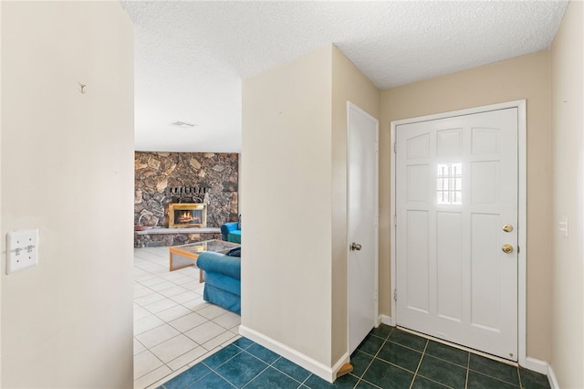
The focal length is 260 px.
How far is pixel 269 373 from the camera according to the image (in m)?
1.96

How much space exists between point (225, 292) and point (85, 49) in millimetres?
2565

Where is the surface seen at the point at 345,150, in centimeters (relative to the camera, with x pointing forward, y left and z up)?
(208, -42, 35)

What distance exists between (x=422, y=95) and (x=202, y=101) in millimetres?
2404

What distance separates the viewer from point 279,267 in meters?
2.21

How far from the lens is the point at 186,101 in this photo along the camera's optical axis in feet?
10.3

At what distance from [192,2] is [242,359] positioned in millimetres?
2536

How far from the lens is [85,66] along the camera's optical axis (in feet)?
3.81

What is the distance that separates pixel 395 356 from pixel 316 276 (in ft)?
3.31

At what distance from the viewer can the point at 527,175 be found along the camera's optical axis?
2.02 m

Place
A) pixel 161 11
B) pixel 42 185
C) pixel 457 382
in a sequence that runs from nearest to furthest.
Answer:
pixel 42 185
pixel 161 11
pixel 457 382

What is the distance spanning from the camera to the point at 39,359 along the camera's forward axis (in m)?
0.93

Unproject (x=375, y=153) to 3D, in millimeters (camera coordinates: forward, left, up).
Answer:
(2637, -839, 408)

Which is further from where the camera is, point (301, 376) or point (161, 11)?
point (301, 376)

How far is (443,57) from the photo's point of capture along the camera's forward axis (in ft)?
6.82

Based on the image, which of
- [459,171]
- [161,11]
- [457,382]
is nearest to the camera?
[161,11]

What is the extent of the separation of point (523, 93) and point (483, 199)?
0.86 metres

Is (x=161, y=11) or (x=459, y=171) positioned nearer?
(x=161, y=11)

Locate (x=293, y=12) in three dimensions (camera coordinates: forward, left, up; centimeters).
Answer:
(160, -1, 111)

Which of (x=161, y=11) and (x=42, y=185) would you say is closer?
(x=42, y=185)

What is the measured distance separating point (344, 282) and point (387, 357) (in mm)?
752

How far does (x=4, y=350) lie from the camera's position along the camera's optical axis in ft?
2.63

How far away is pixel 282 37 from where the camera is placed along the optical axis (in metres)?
1.85
